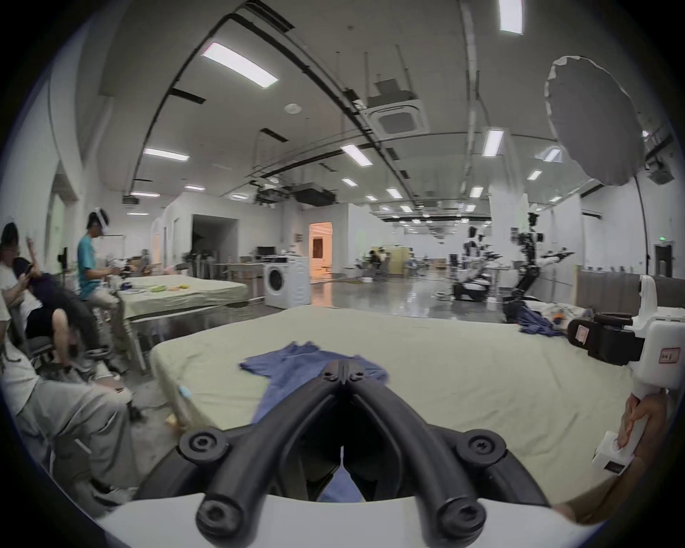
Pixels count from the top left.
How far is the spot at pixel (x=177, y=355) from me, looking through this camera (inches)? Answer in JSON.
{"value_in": 21.1}
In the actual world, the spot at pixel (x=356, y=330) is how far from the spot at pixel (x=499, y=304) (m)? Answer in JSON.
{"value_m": 3.387}
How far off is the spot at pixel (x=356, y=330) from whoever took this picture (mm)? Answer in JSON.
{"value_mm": 993}
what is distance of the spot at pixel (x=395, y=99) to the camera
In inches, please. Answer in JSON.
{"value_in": 93.4}
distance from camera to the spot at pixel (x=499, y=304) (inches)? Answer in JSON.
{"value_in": 115.7}
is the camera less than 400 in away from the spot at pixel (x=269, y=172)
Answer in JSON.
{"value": true}
